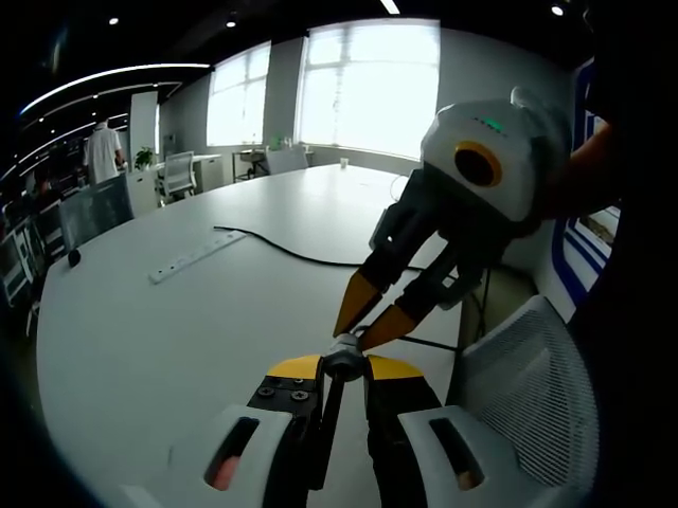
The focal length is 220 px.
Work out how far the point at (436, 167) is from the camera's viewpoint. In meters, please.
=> 0.121
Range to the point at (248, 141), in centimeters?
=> 323.1
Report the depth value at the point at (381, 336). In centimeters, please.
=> 13.6
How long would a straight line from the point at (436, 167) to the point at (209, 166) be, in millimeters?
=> 3769
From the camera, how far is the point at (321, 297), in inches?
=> 15.9
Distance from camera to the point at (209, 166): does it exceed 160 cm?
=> yes
